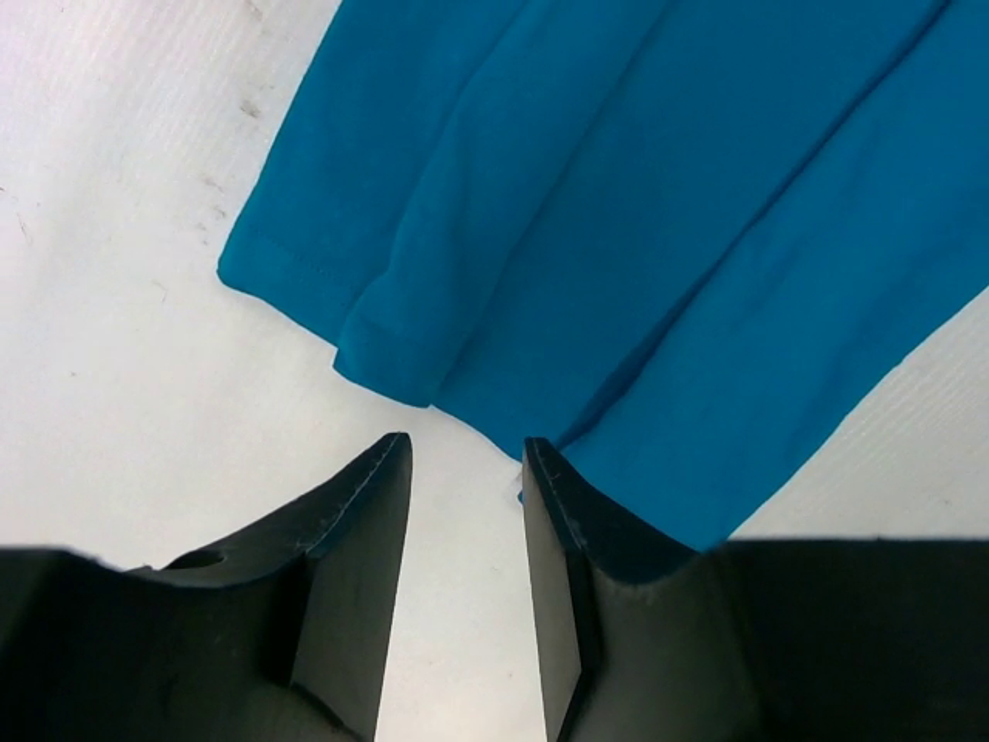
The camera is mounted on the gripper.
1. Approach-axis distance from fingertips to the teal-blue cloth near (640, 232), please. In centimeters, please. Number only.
8.8
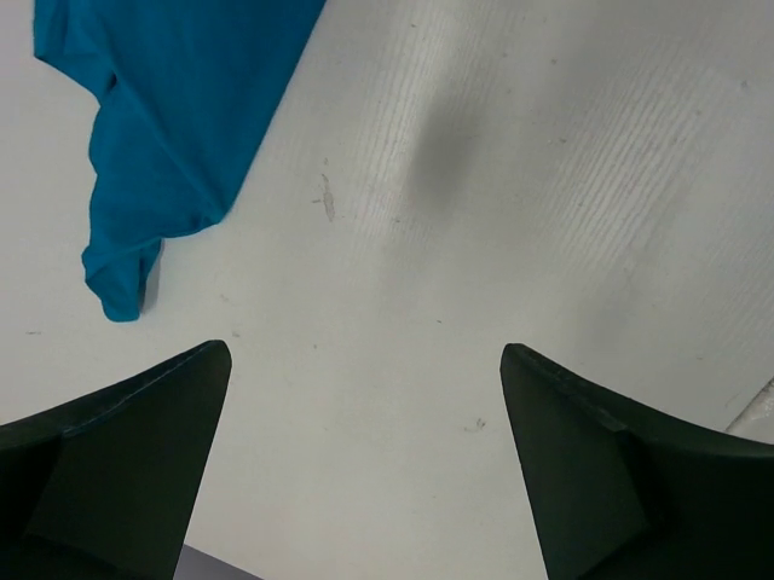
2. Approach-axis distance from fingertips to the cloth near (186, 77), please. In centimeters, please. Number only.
18.9
